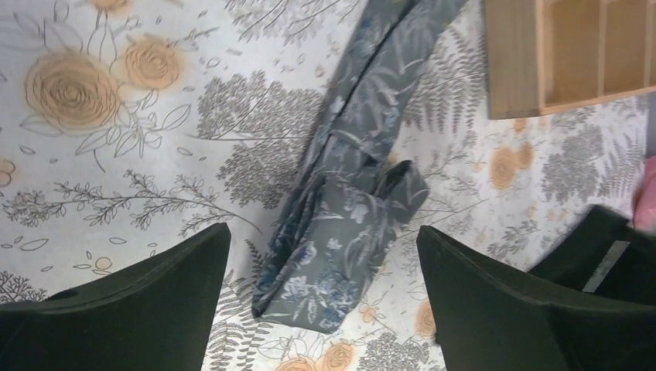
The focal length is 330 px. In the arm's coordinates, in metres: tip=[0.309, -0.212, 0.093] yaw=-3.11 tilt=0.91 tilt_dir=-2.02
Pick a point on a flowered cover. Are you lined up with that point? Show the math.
Flowered cover: pixel (162, 92)
Spot straight below the gripper: (259, 205)
Error right in the picture ≈ -0.056 m
Error up in the picture ≈ 0.070 m
Picture right, in the arm's axes = (cos(yaw), sin(yaw)) = (cos(-3.11), sin(-3.11)) = (-1.000, -0.032)
Picture up, in the arm's axes = (-sin(yaw), cos(yaw)) = (0.032, -1.000)
Move = error right * picture right + error up * picture up = -0.056 * (-1.000, -0.032) + 0.070 * (0.032, -1.000) = (0.058, -0.068) m
New position = tip + move = (0.309, -0.212) + (0.058, -0.068) = (0.367, -0.280) m
Length of the move = sqrt(0.058^2 + (-0.068)^2) = 0.089 m
Lined up (within 0.02 m)? 0.089 >= 0.02, so no
